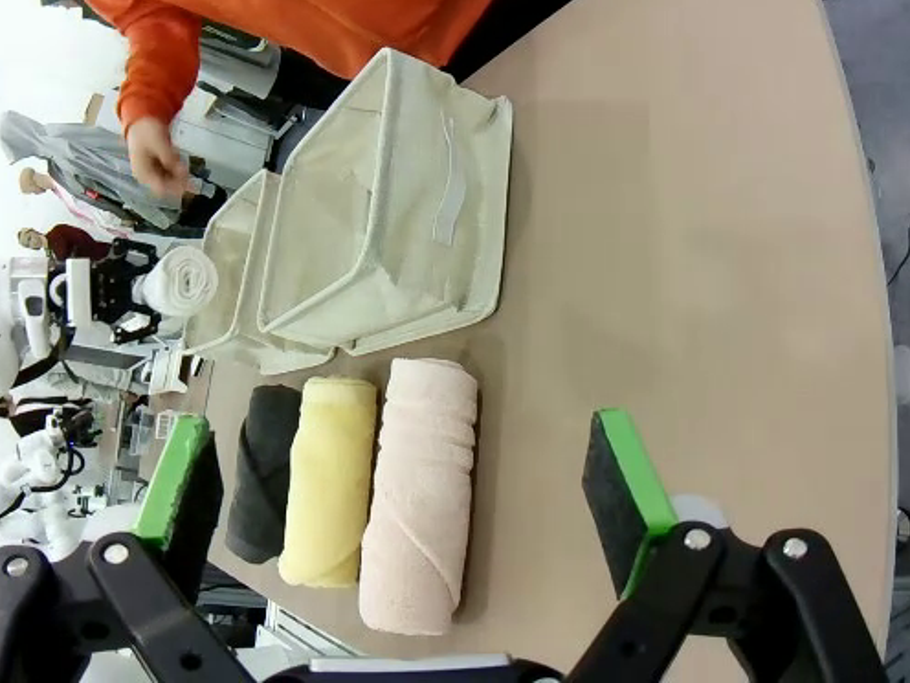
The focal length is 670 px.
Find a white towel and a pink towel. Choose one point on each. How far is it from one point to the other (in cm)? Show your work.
White towel: pixel (180, 287), depth ≈ 77.0 cm
Pink towel: pixel (421, 513), depth ≈ 46.8 cm
Gap across the image ≈ 32.6 cm
Depth gap = 77.0 − 46.8 = 30.2 cm
Total distance = √(gap across the image² + depth gap²) = √(32.6² + 30.2²) = 44.4 cm
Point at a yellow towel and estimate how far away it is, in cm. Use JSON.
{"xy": [338, 406], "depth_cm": 63.9}
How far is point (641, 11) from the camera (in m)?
0.49
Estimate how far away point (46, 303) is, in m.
0.70
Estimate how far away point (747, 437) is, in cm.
32.4
